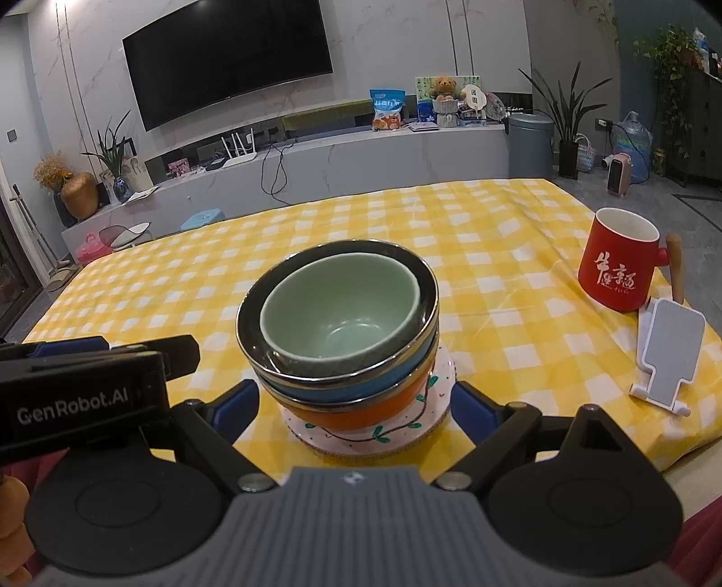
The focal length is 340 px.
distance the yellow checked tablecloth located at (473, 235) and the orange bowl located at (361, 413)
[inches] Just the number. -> 14.0
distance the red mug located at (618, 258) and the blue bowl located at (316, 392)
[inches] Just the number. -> 12.0
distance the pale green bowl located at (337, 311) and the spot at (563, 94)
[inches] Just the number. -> 85.7
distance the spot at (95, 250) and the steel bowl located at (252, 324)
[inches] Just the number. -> 78.2
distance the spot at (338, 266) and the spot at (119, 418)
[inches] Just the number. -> 6.9
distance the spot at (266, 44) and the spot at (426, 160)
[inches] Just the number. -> 42.9
